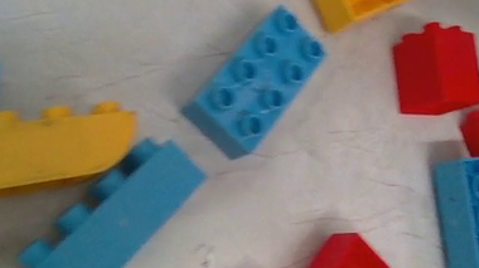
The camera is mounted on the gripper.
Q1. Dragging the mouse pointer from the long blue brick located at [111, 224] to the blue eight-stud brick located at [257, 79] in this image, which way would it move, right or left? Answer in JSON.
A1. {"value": "right"}

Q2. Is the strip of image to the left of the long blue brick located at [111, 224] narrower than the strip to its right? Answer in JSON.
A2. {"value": "yes"}

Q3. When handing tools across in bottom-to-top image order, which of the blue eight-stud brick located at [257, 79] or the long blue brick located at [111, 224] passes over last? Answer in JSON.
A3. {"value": "the blue eight-stud brick"}

